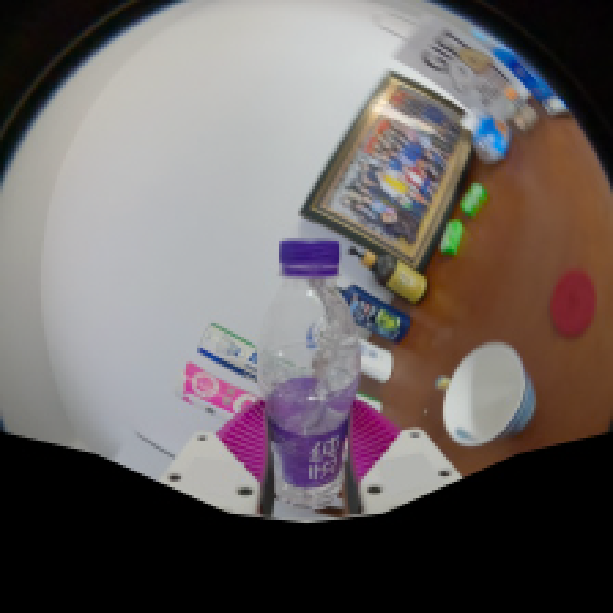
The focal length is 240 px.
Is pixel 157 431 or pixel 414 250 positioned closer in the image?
pixel 414 250

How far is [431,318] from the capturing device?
0.45 meters

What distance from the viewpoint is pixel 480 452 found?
18.9 cm

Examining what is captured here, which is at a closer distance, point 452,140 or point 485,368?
point 485,368

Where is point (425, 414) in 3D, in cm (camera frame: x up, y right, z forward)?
(-18.2, 19.5, 33.2)

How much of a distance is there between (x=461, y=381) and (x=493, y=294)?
198mm

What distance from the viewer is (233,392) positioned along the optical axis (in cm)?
35.5

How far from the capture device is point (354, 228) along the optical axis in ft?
1.83

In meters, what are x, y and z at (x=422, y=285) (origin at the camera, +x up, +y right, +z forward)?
(0.043, 0.258, 0.494)

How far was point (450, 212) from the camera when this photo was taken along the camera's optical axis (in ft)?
1.66

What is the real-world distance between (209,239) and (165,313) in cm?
29.4

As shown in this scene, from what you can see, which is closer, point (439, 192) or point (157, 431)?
point (439, 192)

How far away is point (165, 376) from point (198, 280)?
0.42 m

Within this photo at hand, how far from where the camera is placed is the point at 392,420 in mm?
405

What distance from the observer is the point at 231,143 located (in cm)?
55.9

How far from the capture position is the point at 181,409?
2.642 feet

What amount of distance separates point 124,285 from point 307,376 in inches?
34.51
